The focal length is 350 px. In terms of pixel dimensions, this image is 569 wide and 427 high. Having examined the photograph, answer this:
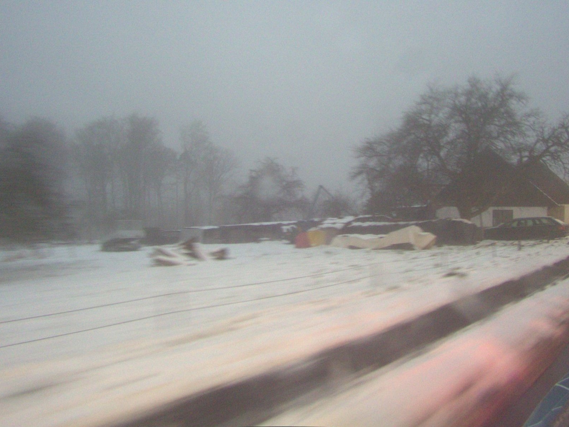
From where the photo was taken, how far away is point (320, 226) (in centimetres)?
2607

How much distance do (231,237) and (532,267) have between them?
2455 centimetres

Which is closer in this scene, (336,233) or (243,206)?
(336,233)

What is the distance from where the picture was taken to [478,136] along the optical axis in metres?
20.4

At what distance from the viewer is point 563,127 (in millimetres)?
18910

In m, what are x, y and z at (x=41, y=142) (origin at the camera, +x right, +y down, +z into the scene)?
(-9.41, -2.63, 13.59)

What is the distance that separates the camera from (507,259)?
948cm

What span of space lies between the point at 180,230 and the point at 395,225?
2195 centimetres

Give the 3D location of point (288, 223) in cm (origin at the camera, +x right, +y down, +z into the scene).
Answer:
(41, 95, 3277)

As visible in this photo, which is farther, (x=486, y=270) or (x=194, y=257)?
(x=194, y=257)

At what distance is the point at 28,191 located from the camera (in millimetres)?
11856

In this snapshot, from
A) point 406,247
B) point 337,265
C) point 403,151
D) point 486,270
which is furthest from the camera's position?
point 403,151

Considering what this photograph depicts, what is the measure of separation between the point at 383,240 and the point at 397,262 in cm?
834

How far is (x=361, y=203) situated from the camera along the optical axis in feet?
125

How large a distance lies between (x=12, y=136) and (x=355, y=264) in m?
12.8

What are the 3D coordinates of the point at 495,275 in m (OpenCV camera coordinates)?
(4.31, 1.21, 7.24)

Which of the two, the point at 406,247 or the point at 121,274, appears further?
the point at 406,247

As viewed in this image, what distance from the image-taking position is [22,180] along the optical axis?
11.6m

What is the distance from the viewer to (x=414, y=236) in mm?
17037

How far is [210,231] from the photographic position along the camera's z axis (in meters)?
32.2

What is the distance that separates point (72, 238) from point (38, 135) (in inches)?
162

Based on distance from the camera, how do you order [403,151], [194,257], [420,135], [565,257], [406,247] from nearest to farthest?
[565,257] → [194,257] → [406,247] → [403,151] → [420,135]

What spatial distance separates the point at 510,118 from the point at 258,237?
743 inches
